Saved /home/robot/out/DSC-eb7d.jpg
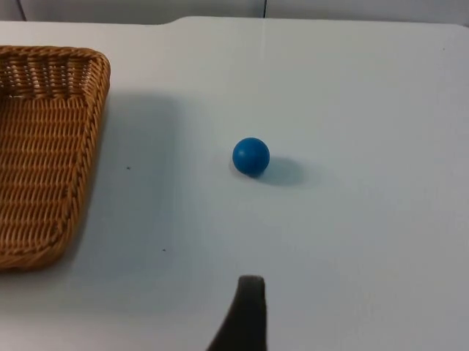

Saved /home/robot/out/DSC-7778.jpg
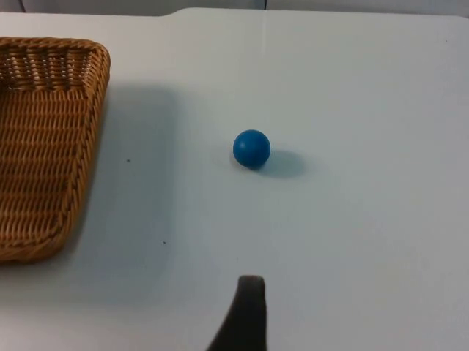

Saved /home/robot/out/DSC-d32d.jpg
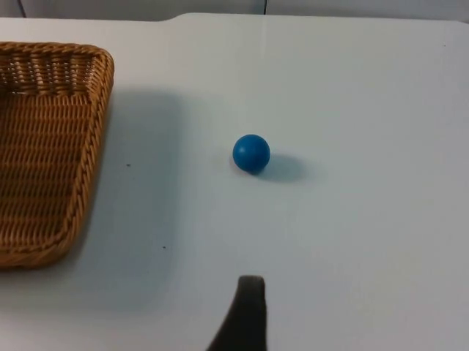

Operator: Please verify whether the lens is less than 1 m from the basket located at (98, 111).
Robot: Yes.
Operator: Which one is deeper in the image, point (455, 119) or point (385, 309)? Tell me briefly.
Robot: The more distant is point (455, 119).
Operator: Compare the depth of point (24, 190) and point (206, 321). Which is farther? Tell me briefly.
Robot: I think point (24, 190).
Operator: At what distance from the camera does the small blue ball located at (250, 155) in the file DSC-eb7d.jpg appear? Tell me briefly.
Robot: 0.498 m or so.
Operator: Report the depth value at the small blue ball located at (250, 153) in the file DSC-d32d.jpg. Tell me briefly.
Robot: The depth is 0.497 m.
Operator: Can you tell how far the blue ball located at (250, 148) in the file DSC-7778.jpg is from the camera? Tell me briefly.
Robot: 0.496 m.
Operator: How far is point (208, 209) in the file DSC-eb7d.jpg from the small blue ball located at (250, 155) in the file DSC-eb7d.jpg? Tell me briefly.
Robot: Roughly 0.077 m in a straight line.
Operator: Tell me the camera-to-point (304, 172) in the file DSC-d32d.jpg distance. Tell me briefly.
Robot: It's about 0.530 m away.
